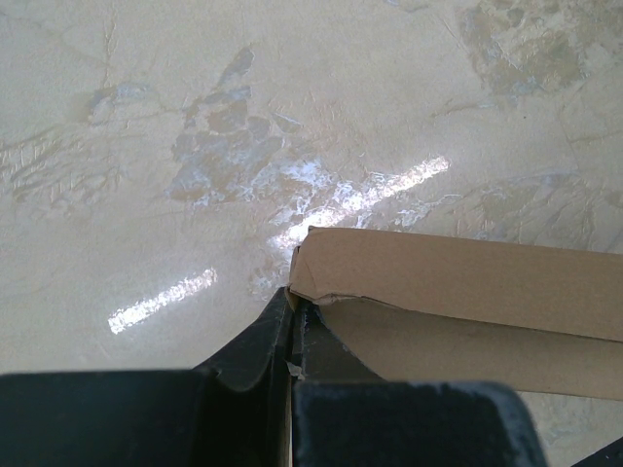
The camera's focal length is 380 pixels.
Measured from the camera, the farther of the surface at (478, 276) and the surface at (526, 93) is the surface at (526, 93).
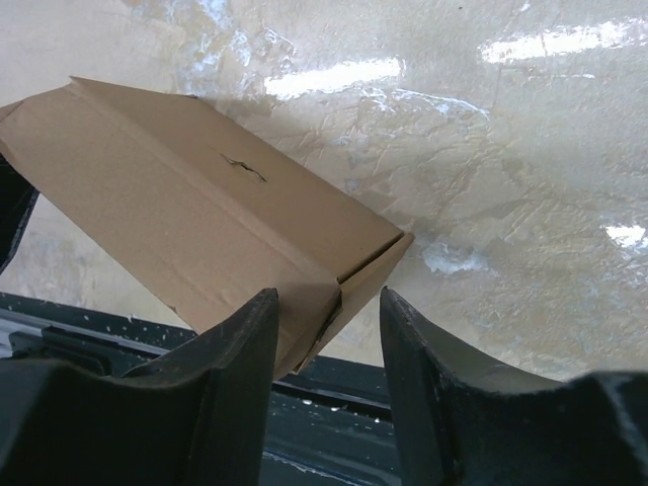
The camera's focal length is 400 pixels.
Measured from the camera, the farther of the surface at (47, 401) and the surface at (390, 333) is the surface at (390, 333).
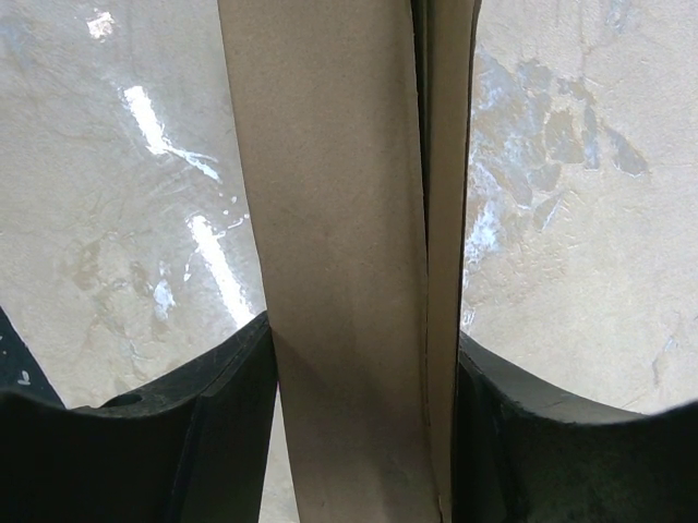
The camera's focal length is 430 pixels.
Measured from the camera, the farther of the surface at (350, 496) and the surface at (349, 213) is the surface at (350, 496).
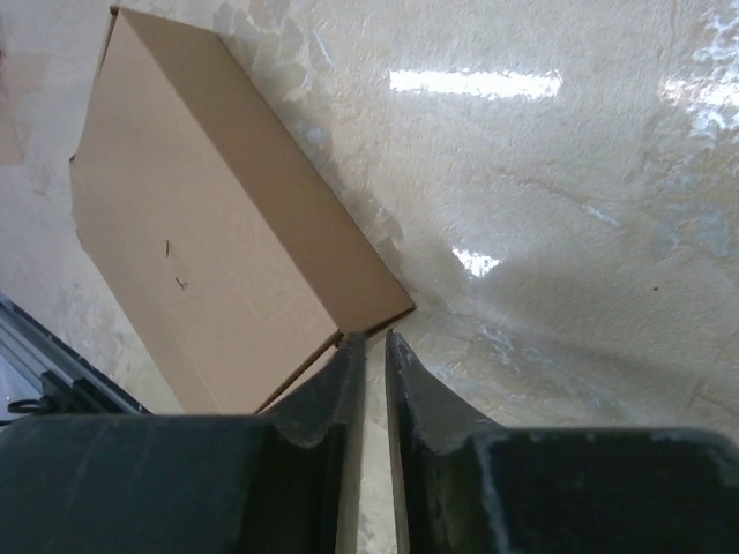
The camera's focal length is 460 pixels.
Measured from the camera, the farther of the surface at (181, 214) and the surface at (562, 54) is the surface at (181, 214).
